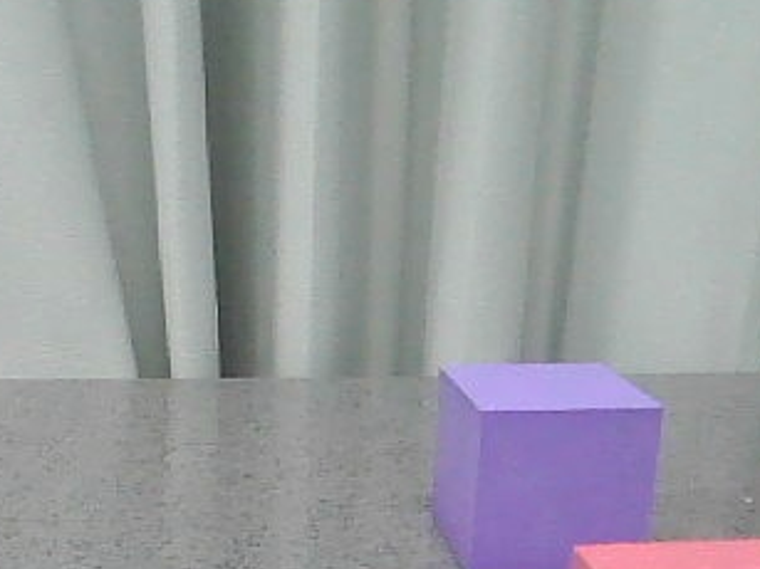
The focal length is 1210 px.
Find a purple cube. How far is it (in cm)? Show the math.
Pixel: (545, 461)
Edges: (436, 471), (654, 471)
Size in pixels = 654 - 436 = 218 px
Actual size ≈ 7.7 cm
Depth = focal length · actual size / size in pixels = 1210 · 7.7 / 218 = 42.7 cm
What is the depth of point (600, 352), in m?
0.693
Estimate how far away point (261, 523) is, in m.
0.455
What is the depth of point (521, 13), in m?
0.606
